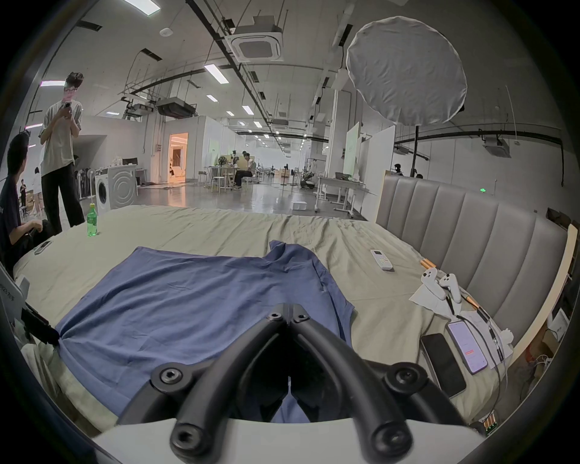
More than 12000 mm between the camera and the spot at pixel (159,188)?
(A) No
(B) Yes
A
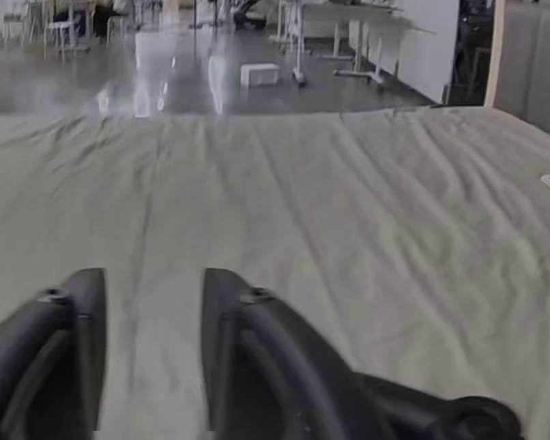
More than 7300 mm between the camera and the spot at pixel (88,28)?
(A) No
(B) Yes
A
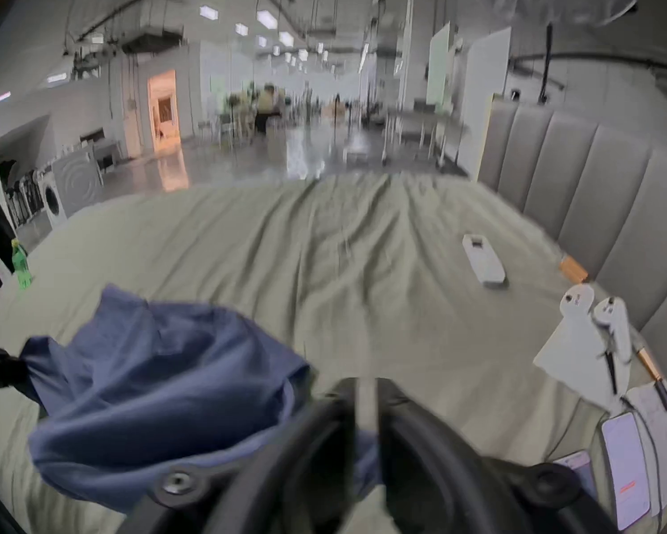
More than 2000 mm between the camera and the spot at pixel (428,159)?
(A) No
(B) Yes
B
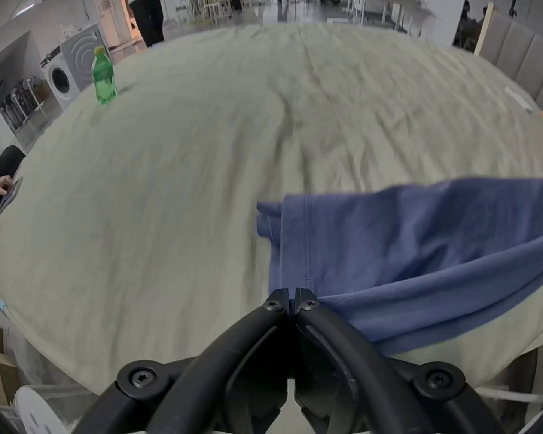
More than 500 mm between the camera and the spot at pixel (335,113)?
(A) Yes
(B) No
B
